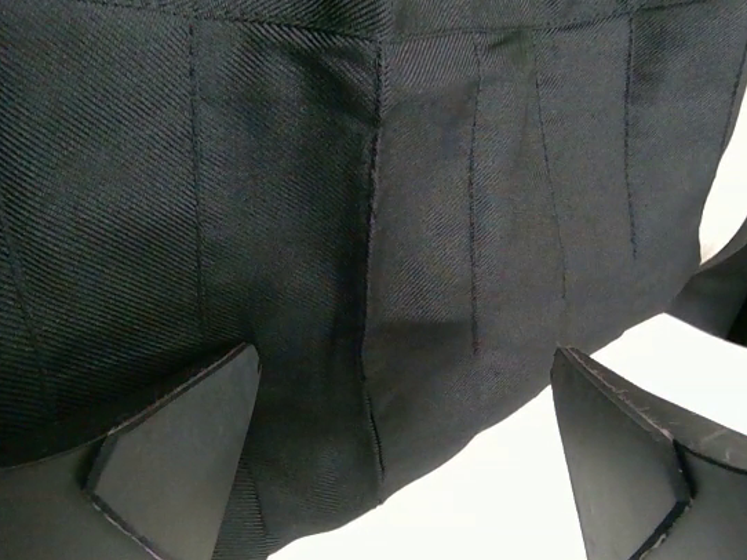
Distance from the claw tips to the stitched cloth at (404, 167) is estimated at 5.2 centimetres.
